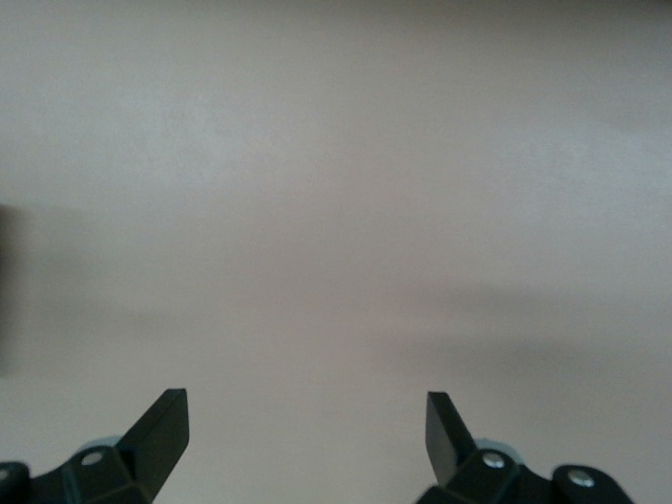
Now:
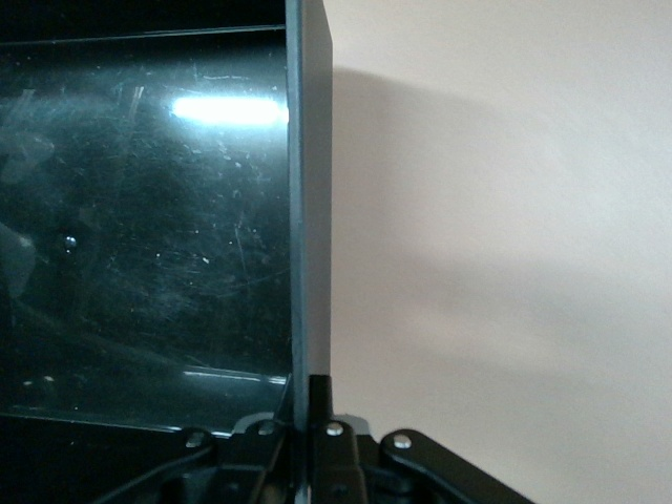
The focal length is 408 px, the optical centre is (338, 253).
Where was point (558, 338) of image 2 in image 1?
[528, 274]
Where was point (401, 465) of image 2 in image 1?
on the gripper
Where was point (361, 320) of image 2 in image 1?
[432, 283]
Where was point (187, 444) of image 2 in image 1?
on the gripper
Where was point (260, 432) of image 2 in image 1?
on the gripper
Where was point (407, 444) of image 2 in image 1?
on the gripper
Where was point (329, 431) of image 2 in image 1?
on the gripper
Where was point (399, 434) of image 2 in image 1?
on the gripper
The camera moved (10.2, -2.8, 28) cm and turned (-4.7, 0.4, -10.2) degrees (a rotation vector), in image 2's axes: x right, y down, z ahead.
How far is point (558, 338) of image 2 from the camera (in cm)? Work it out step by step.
Match in image 1: (528, 274)
Lens distortion: small
Corrected for the turn = (528, 274) rotated by (4.7, -0.4, 10.2) degrees = (520, 273)
Parallax in y = 273 − 338 = -65 px
Pixels from centre = 273 − 253 = 20 px
Depth = (focal length × move down − pixels from centre × move ahead) / parallax = (408 × (-2.8) − 20 × 28) / (-65) = (-1142.4 − 560) / (-65) = -1702.4 / (-65) = 26.2 cm
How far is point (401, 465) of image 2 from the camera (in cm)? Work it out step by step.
Match in image 1: it moves with the camera, so can't triangulate
Depth by eye ≈ 10.2 cm
